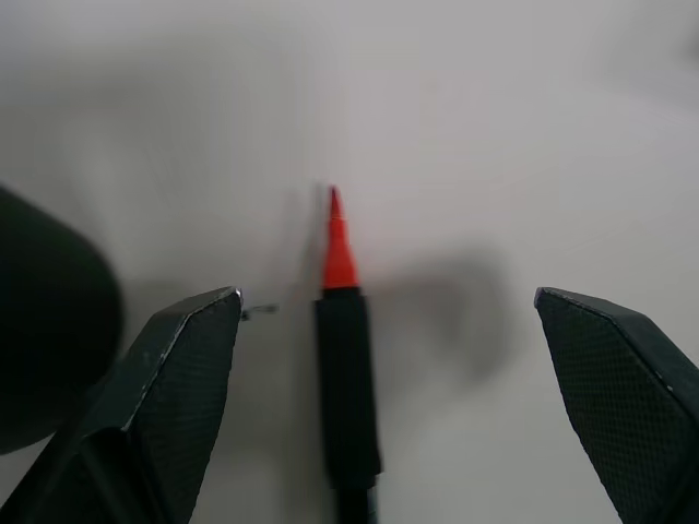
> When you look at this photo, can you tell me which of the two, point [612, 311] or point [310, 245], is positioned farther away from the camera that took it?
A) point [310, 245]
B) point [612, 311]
A
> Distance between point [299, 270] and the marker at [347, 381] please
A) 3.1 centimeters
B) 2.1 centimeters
A
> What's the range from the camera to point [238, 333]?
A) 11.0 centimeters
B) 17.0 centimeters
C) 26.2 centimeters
A
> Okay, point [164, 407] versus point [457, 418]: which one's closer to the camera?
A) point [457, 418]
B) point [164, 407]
B
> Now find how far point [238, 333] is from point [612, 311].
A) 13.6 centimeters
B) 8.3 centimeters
B
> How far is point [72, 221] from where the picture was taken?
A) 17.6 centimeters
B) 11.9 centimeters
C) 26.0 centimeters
B
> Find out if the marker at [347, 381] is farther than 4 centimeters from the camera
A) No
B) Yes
B
